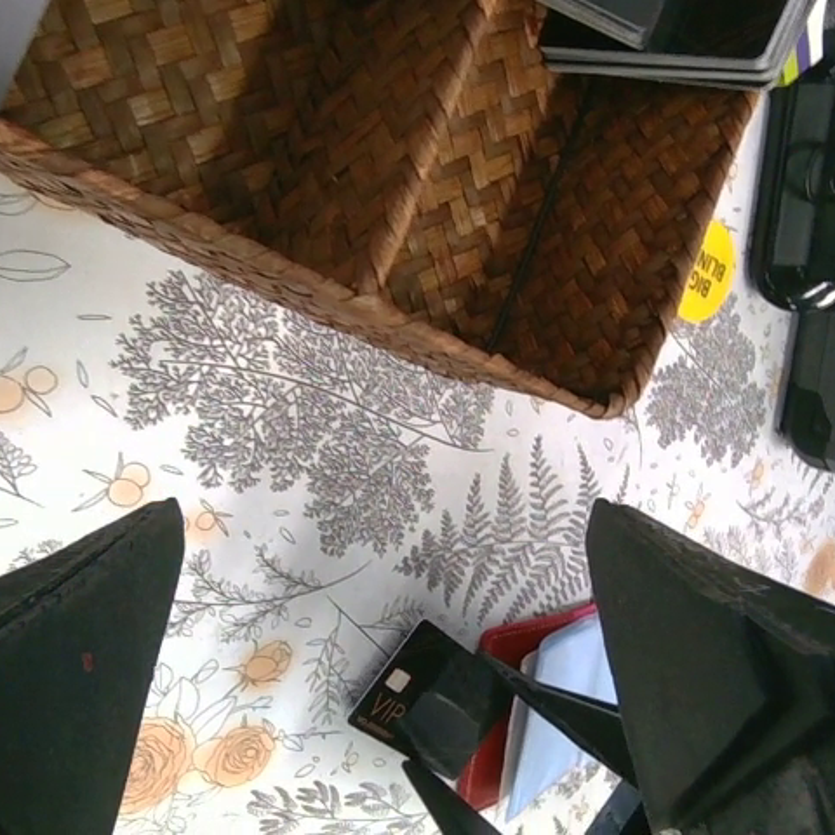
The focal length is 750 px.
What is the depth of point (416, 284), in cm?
27.4
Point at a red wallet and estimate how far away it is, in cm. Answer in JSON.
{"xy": [515, 639], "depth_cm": 36.0}
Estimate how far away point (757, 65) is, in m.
0.23
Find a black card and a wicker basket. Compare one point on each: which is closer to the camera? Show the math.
Black card: at (439, 696), depth ~ 33.2 cm
Wicker basket: at (315, 140), depth ~ 21.8 cm
Compare the depths: 21.8 < 33.2
Closer to the camera: wicker basket
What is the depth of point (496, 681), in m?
0.34
